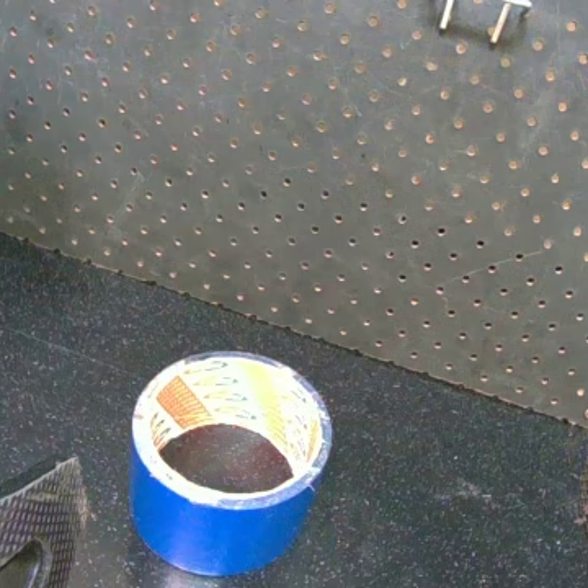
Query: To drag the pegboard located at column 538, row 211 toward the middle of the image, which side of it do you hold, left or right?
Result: left
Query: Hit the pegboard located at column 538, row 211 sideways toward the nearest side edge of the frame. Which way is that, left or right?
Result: right
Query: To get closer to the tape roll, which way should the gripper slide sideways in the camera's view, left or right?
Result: left
